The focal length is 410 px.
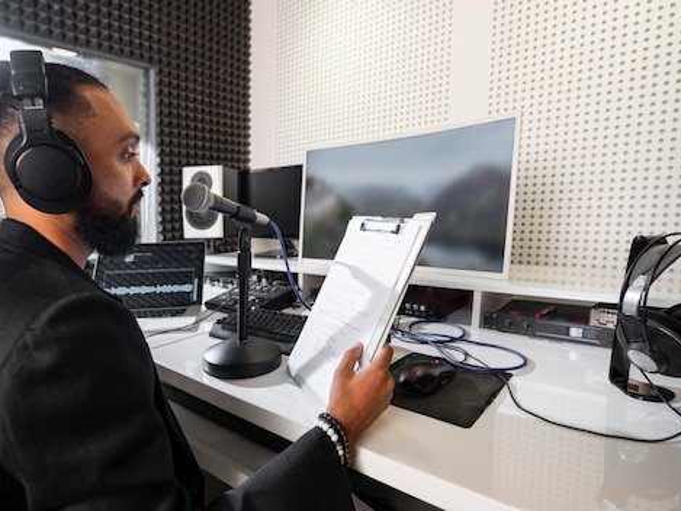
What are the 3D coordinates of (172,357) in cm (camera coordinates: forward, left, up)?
(93, 40, -24)

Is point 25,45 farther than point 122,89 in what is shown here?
No

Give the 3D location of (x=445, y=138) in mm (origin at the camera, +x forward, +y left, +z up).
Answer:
(1237, -307, 347)

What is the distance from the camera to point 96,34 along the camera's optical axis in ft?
6.21

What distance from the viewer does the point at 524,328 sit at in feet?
3.77

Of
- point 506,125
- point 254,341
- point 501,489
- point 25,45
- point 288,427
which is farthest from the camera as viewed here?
point 25,45

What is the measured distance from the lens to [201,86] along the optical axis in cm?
236

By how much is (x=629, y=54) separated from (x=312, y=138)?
135 cm

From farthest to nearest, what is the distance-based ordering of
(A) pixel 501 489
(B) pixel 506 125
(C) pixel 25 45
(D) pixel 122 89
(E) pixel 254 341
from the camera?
1. (D) pixel 122 89
2. (C) pixel 25 45
3. (B) pixel 506 125
4. (E) pixel 254 341
5. (A) pixel 501 489

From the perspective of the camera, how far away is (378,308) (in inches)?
28.5

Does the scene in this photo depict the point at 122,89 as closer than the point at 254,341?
No

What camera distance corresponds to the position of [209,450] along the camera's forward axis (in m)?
0.78

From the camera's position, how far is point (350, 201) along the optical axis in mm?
1431

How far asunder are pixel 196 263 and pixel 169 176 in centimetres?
109

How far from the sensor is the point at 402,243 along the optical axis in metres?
0.76

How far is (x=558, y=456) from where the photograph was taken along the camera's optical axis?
1.97ft

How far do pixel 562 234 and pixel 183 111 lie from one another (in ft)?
6.57

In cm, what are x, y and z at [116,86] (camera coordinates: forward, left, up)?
(207, 117, 89)

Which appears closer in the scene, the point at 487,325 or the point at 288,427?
the point at 288,427

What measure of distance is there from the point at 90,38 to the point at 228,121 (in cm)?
82

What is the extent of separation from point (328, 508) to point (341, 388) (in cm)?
17

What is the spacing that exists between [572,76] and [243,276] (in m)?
1.38

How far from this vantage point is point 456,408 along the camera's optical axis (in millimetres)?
724
